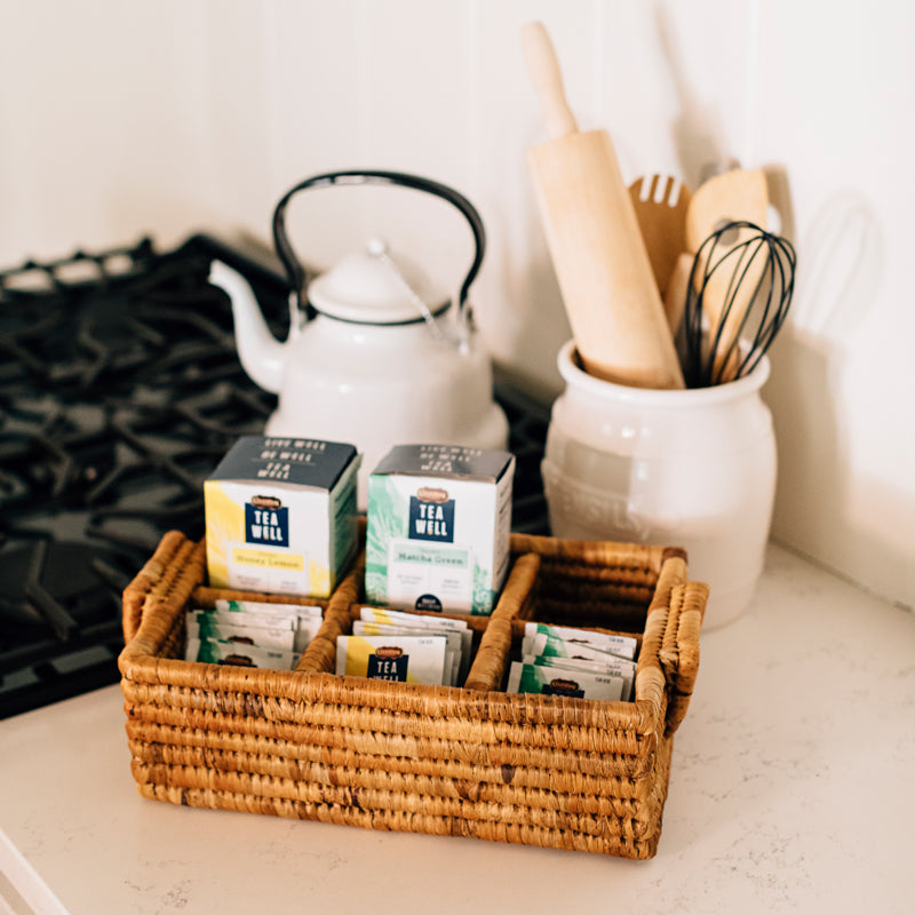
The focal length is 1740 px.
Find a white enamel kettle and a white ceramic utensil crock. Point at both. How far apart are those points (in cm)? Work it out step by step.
White enamel kettle: pixel (370, 345), depth: about 134.5 cm
White ceramic utensil crock: pixel (666, 474), depth: about 123.4 cm
Gap in the image plane: about 23.7 cm
Depth gap = 134.5 - 123.4 = 11.1 cm
Total distance = sqrt(gap in the image plane^2 + depth gap^2) = sqrt(23.7^2 + 11.1^2) = 26.2 cm
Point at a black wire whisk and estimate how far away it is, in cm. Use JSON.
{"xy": [734, 302], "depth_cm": 126.0}
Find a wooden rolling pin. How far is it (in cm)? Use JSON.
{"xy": [597, 243], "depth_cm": 124.0}
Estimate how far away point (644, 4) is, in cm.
137.9
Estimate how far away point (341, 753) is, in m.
1.079
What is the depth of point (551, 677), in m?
1.115
